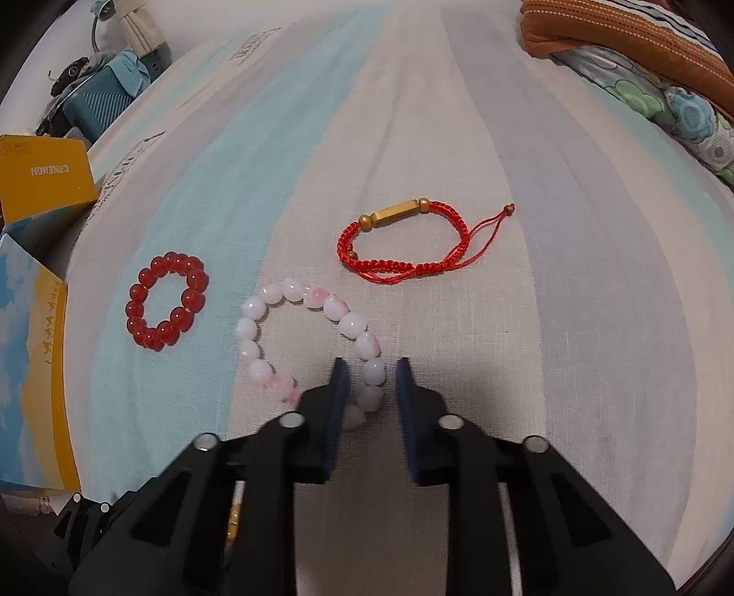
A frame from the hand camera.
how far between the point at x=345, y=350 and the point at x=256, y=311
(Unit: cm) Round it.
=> 5
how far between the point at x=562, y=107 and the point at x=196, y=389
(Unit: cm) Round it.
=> 47
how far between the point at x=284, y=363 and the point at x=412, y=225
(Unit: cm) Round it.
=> 10
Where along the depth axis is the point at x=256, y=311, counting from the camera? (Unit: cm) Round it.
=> 14
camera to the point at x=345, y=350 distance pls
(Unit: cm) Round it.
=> 13
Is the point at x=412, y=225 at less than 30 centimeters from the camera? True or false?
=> true
